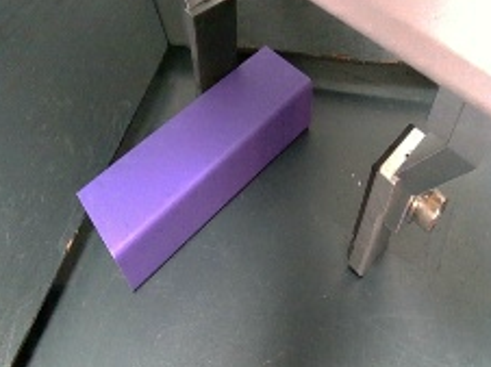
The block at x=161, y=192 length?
~9.9 cm
